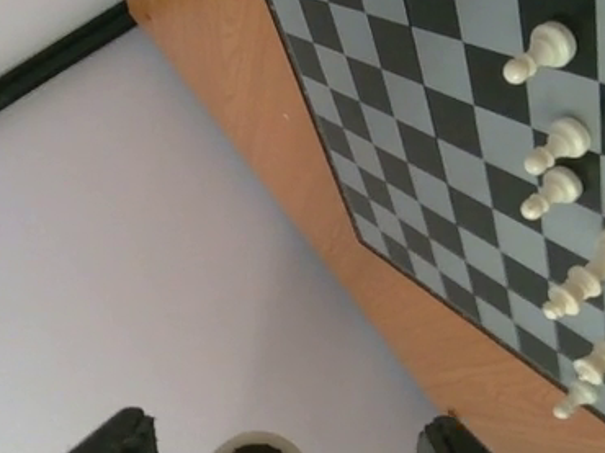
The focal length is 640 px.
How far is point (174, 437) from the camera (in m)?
0.740
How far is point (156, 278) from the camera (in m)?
0.780
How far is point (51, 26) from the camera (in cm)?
78.5
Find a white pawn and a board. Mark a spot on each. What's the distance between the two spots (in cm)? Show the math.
White pawn: at (553, 44), depth ≈ 21.1 cm
Board: at (404, 25), depth ≈ 28.7 cm
Difference across the image ≈ 4.6 cm
Depth difference = 28.7 − 21.1 = 7.6 cm
Distance = √(difference across the image² + depth difference²) = √(4.6² + 7.6²) = 8.9 cm
